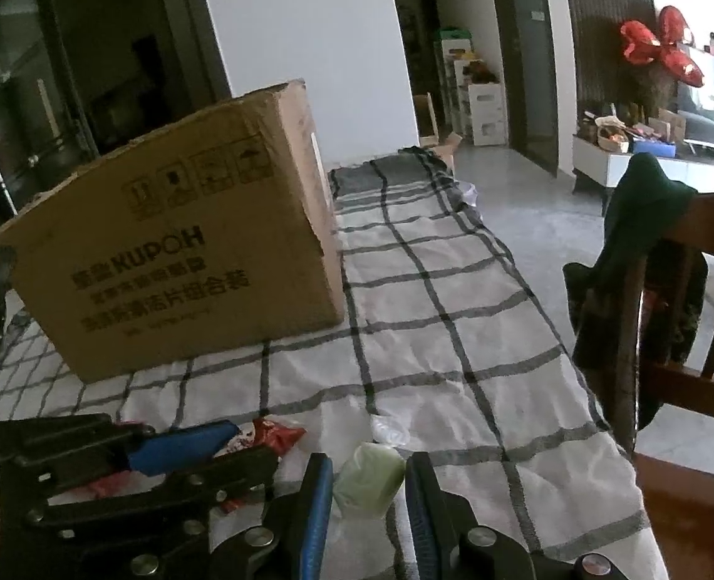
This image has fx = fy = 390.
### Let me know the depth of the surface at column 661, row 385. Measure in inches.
It's 10.8 in away.

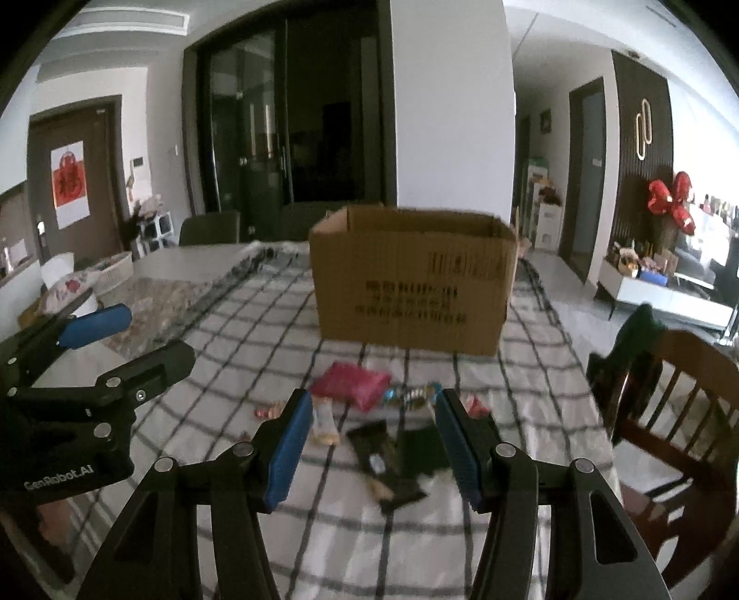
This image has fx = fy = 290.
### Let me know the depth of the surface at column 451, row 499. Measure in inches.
It's 7.4 in away.

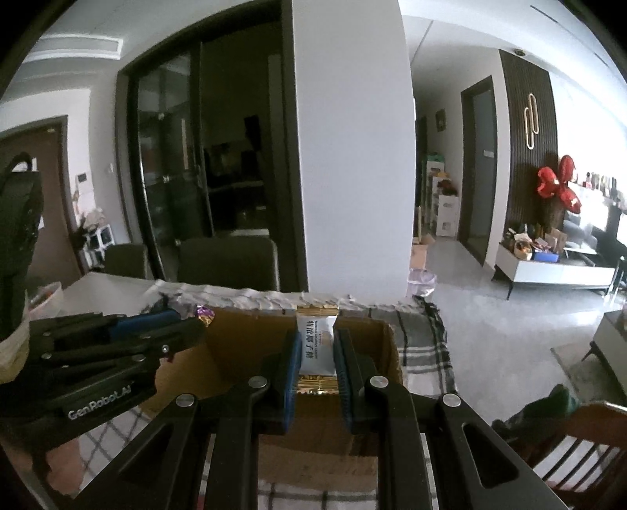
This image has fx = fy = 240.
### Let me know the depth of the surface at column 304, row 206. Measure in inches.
It's 49.6 in away.

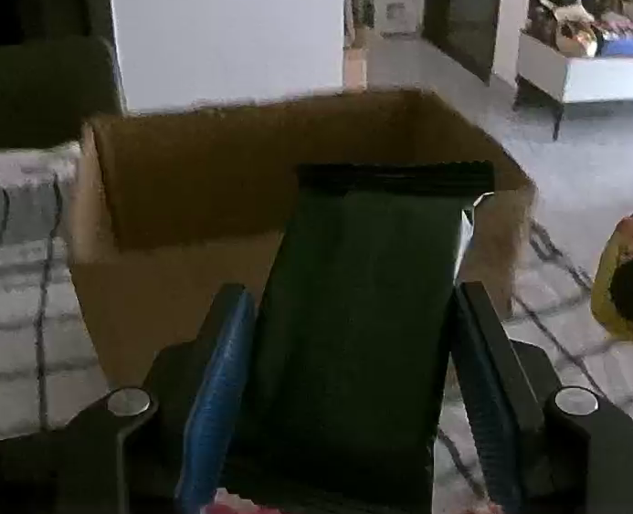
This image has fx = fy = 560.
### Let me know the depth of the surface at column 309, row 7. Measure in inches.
It's 52.4 in away.

